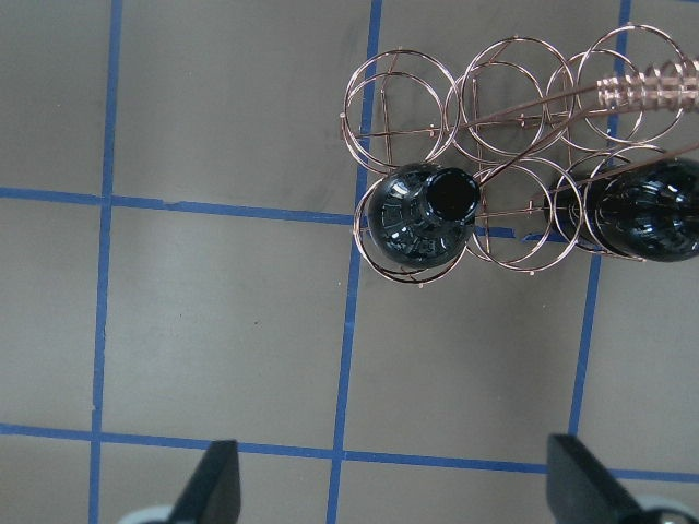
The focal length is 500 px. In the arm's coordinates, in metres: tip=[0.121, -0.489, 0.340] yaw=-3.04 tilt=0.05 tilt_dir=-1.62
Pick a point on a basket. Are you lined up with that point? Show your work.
Basket: at (492, 98)
Going straight down, the gripper lands at: (362, 307)
Offset right in the image ≈ 0.127 m
Offset up in the image ≈ 0.200 m
Image right, in the arm's axes = (cos(yaw), sin(yaw)) = (cos(-3.04), sin(-3.04)) = (-0.995, -0.101)
Image up, in the arm's axes = (-sin(yaw), cos(yaw)) = (0.101, -0.995)
Move = offset right * image right + offset up * image up = 0.127 * (-0.995, -0.101) + 0.200 * (0.101, -0.995) = (-0.106, -0.212) m
Target = tip + move = (0.121, -0.489) + (-0.106, -0.212) = (0.015, -0.701) m
Distance to move = sqrt((-0.106)^2 + (-0.212)^2) = 0.237 m
Lined up (within 0.02 m)? 0.237 >= 0.02, so no
